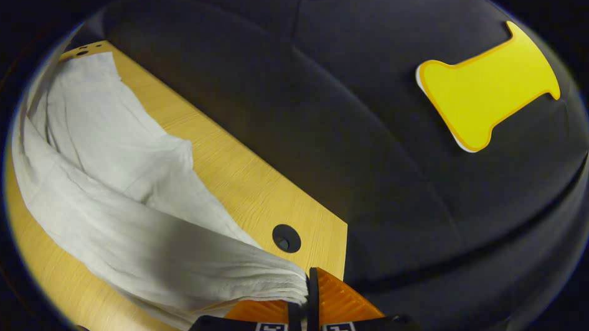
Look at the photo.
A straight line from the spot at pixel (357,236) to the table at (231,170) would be 0.334m long.
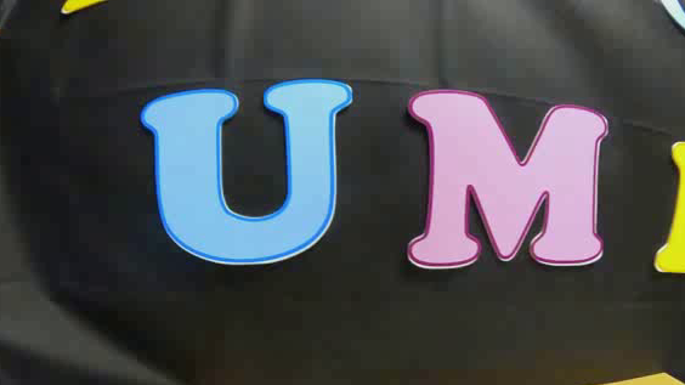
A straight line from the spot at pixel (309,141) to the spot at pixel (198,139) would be 0.174m long.
